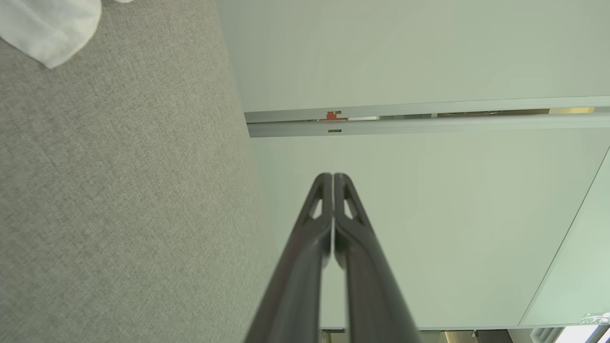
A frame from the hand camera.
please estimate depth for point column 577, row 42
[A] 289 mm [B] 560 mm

B

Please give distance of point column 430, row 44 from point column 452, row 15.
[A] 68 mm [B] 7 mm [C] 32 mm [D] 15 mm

A

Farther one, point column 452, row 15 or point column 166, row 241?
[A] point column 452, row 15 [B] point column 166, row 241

A

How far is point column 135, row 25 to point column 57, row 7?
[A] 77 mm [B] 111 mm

A

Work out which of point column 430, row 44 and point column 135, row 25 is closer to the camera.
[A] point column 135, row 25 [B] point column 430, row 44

A

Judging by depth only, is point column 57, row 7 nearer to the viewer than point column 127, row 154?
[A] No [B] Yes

B

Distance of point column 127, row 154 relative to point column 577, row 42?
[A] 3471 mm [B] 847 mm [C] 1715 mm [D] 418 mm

B

